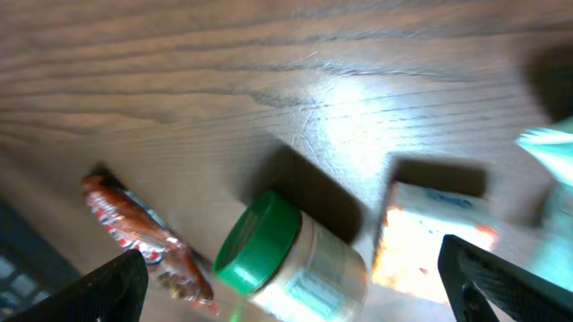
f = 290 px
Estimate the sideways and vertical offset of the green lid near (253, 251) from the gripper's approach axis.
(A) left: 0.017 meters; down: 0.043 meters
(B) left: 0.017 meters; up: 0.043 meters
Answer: A
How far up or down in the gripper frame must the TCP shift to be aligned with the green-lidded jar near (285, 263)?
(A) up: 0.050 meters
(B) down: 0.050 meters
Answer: B
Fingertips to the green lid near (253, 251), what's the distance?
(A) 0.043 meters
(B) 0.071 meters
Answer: B
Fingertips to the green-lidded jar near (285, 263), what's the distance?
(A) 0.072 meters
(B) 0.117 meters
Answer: A
